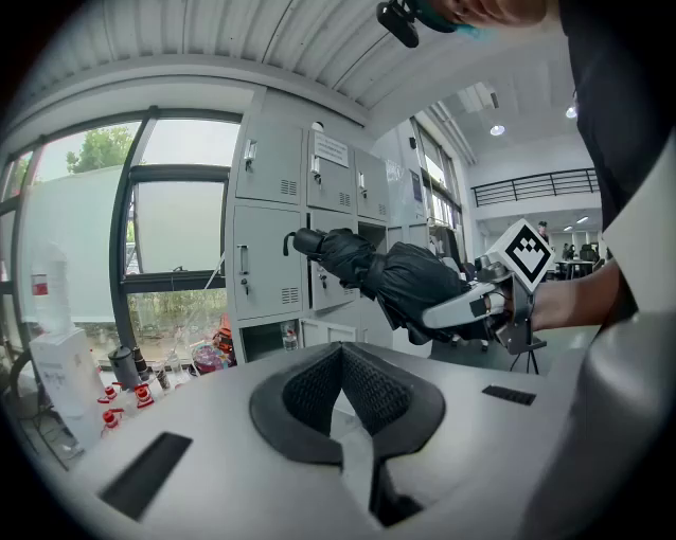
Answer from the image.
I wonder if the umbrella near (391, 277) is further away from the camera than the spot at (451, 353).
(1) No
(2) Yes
(1)
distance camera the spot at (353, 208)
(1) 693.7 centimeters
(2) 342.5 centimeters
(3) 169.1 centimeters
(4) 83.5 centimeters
(4)
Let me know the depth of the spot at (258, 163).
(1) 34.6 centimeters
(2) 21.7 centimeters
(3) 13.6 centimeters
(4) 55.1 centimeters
(4)
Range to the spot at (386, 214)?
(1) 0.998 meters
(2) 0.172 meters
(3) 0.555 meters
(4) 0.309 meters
(1)
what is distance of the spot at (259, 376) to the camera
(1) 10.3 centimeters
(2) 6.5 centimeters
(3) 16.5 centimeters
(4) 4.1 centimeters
(2)
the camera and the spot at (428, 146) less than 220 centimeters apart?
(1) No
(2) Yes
(1)
